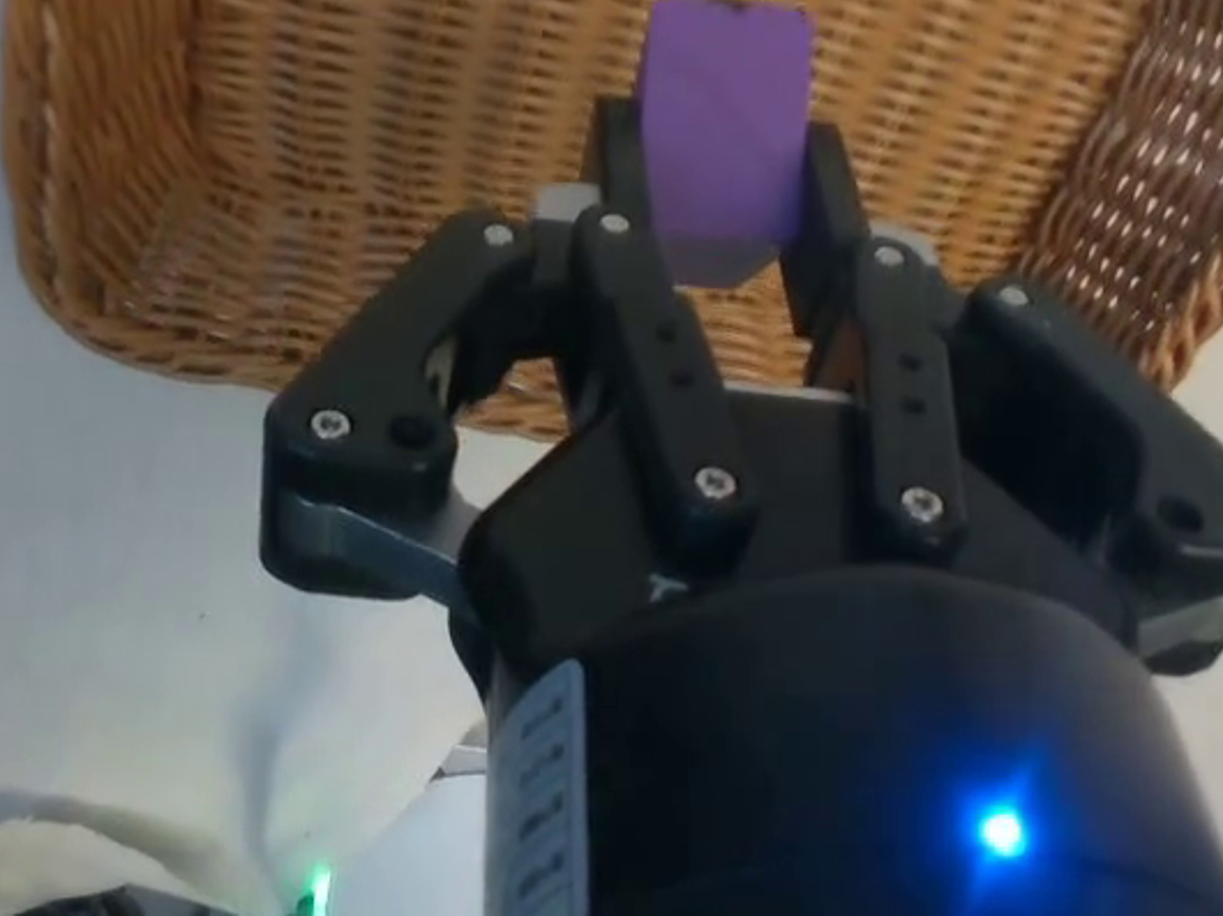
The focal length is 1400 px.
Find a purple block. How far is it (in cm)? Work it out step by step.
Pixel: (739, 155)
Edges: (642, 134), (800, 150)
Size in the image = √((800 − 642)² + (150 − 134)²) = 159 px
True size ≈ 2.5 cm
Distance from the camera = focal length × true size ÷ size in the image = 1400 × 2.5 ÷ 159 = 22.0 cm
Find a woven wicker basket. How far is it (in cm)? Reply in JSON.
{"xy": [308, 33], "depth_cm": 36.1}
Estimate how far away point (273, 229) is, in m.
0.390
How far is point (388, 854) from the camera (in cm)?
58.2
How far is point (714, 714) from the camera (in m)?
0.110
